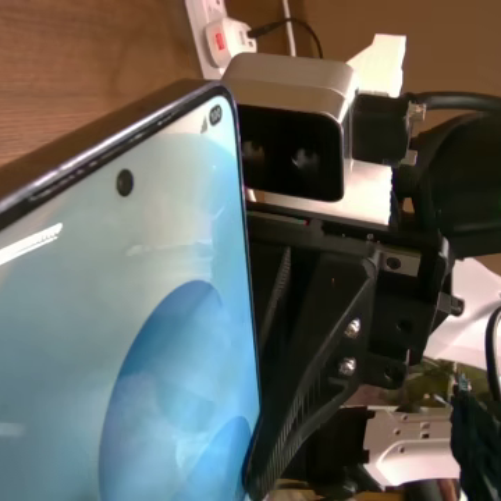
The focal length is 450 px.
Laterally, the phone lies away from the gripper tips by 2.6 cm left.
The camera sees the phone at a depth of 6.3 cm.
